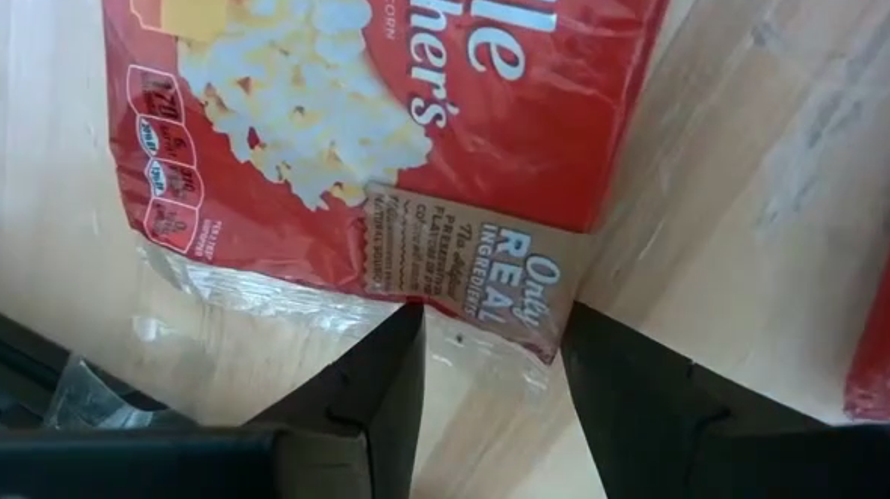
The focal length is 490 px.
From the hand's current position, the red popcorn bag at pixel <886, 379> is to the right.
The camera sees the red popcorn bag at pixel <886, 379> at a depth of 9 centimeters.
